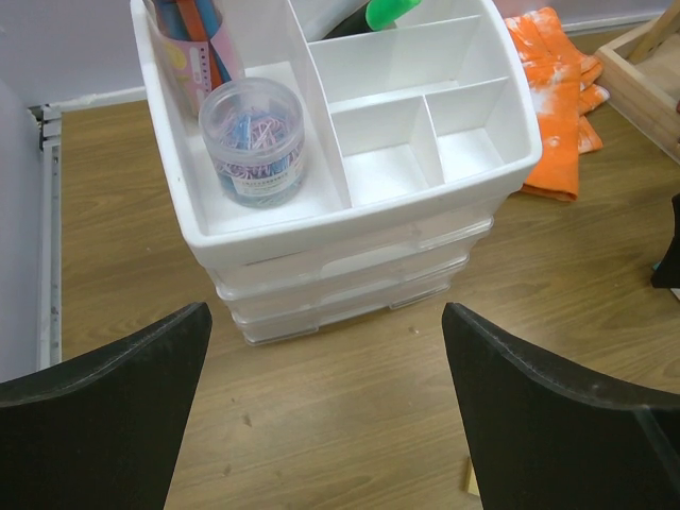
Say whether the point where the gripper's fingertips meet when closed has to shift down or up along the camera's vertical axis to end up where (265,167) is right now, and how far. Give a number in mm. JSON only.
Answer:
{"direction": "up", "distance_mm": 72}

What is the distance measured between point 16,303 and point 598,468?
1.796 feet

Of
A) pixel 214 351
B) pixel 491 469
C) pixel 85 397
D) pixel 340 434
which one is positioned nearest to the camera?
pixel 85 397

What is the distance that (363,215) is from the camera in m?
0.254

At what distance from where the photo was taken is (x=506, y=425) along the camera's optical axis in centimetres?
9.4

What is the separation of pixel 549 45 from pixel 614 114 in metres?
0.142

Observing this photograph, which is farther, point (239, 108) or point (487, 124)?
point (487, 124)

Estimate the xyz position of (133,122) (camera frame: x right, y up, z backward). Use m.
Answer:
(-0.280, 0.184, -0.552)

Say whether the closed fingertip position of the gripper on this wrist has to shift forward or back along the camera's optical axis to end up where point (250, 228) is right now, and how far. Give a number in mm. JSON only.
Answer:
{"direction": "forward", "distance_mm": 93}

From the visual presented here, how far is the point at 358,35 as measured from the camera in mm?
269

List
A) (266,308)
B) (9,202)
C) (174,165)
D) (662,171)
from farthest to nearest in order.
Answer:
1. (662,171)
2. (9,202)
3. (266,308)
4. (174,165)

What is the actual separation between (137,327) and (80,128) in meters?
0.298

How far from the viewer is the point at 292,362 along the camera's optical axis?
0.432 meters

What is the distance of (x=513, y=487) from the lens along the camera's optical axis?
3.58 inches

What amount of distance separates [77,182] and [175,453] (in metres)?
0.502

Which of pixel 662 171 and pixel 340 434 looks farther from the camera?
pixel 662 171

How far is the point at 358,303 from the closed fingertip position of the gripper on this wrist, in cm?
26.6

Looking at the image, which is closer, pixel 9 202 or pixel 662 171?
pixel 9 202

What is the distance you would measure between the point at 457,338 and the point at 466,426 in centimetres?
2.7

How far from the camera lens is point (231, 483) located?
38.3cm

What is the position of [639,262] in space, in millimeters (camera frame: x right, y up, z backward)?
(363, -4, -505)

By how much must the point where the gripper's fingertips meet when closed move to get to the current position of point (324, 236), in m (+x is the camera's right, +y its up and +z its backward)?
(-0.005, 0.034, -0.115)

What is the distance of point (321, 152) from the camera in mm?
289

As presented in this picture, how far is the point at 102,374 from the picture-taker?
85mm

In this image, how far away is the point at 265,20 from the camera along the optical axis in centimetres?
29.2

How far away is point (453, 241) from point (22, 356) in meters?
0.455

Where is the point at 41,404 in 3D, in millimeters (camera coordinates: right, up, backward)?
(-49, -24, -67)
